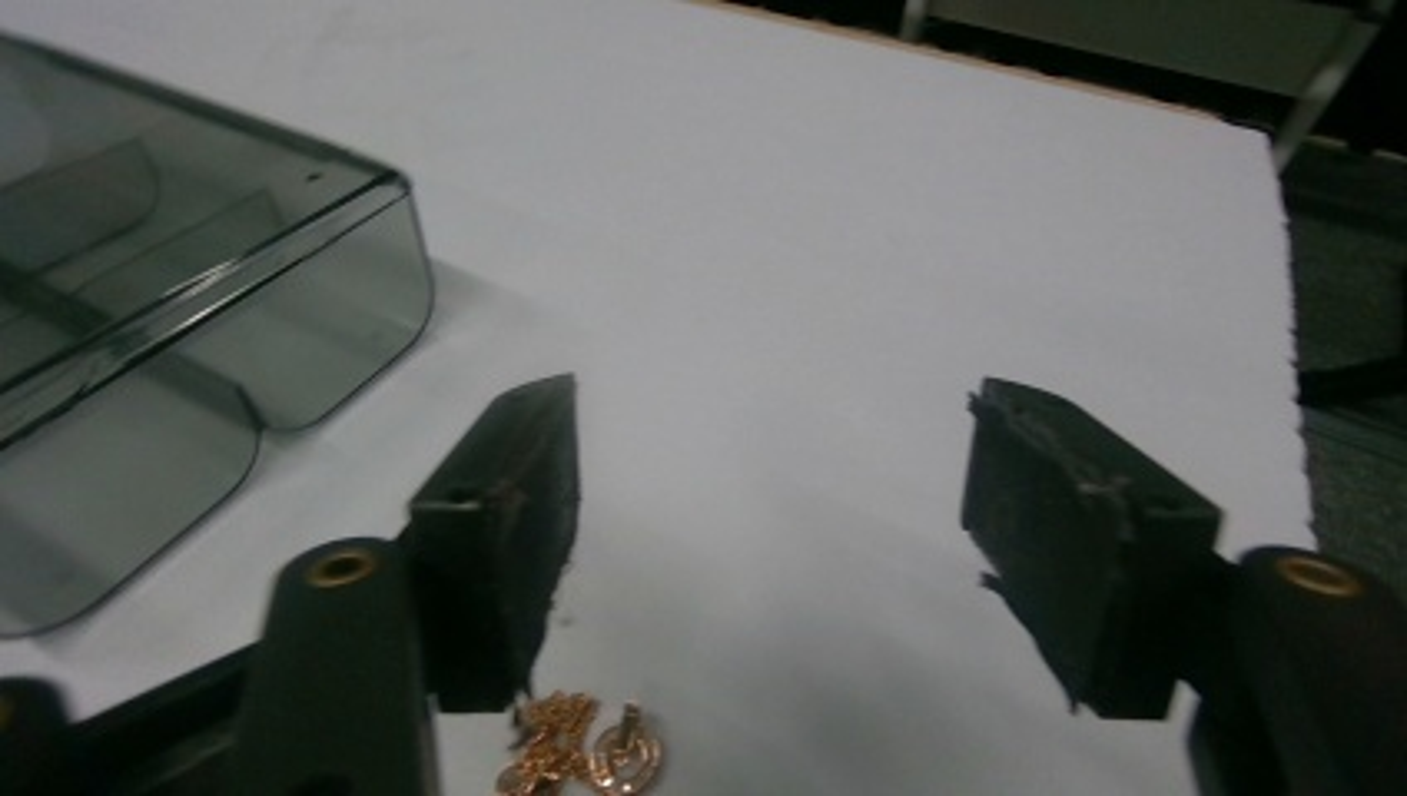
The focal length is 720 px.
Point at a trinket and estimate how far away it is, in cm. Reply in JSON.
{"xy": [582, 754], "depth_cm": 13.3}
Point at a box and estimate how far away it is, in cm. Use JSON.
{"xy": [164, 300], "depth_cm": 14.7}
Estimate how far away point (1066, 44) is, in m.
1.533
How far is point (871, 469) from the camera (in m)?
0.186
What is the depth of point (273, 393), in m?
0.170
